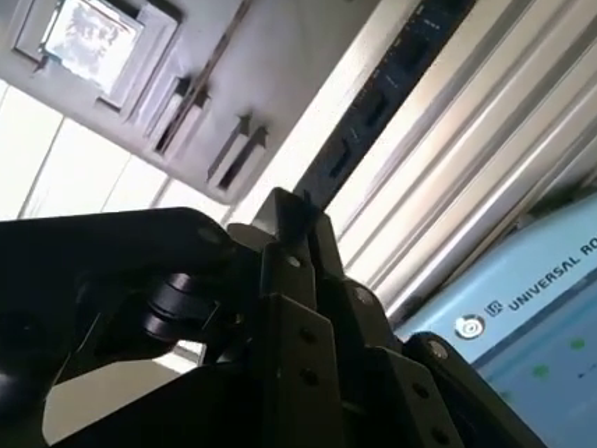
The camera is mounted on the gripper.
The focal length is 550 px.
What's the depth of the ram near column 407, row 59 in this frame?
approx. 14.6 centimetres
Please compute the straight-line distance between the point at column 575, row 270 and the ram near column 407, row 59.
approx. 21.6 centimetres
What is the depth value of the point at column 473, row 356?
approx. 33.5 centimetres
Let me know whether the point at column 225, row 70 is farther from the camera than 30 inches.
no
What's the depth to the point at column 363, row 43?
approx. 28.0 centimetres
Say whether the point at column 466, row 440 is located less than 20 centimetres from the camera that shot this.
yes
